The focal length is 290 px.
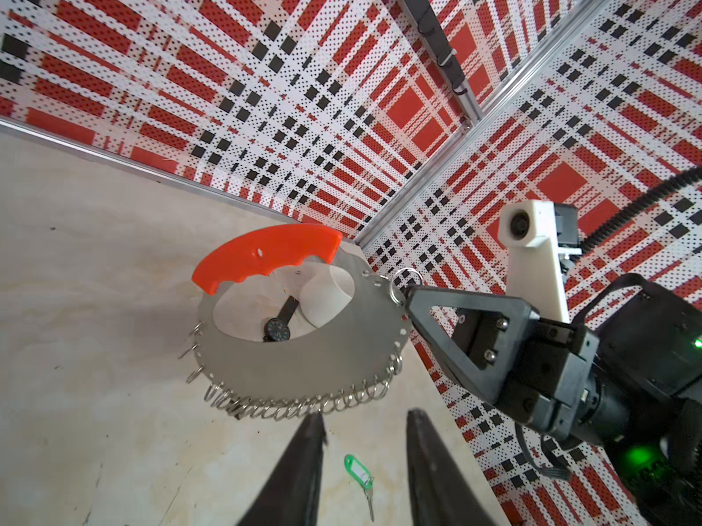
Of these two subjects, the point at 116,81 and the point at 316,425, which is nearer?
the point at 316,425

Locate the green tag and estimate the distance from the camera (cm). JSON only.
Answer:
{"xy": [355, 465], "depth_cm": 40.4}

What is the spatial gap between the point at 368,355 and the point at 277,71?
489 millimetres

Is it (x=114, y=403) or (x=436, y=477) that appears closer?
(x=436, y=477)

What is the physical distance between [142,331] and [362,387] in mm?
273

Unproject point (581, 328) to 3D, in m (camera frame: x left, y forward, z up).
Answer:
(-0.139, 0.171, -0.037)

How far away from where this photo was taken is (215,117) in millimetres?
521

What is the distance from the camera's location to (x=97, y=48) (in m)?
0.397

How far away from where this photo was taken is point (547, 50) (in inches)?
25.95

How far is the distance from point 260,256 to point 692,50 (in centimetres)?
85.7

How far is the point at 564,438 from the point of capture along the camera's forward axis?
0.535 ft

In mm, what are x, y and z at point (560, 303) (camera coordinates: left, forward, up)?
(-143, 195, -26)

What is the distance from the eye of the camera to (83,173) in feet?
1.321

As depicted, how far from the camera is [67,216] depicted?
35.5 centimetres

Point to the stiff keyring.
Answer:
(302, 364)

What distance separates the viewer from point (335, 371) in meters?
0.190

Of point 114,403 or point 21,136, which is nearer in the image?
point 114,403

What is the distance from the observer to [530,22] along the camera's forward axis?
60.4cm

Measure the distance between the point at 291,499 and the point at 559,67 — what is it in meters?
0.908
